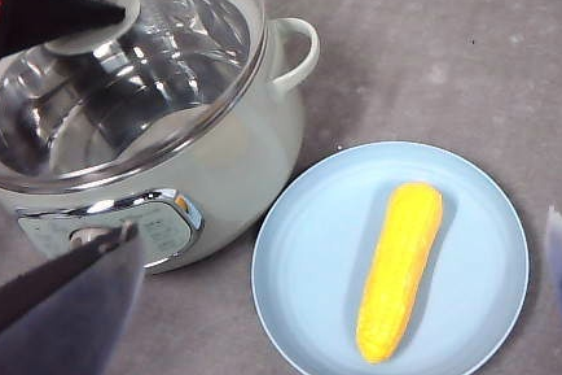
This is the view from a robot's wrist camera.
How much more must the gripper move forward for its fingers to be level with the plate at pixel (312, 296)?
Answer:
24cm
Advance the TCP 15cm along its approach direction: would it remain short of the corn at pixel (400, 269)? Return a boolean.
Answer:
true
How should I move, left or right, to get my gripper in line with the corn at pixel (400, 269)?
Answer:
right
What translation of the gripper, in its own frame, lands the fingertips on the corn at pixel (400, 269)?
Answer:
4cm right / 16cm down / 22cm forward
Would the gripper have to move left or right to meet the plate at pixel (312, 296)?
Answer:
left
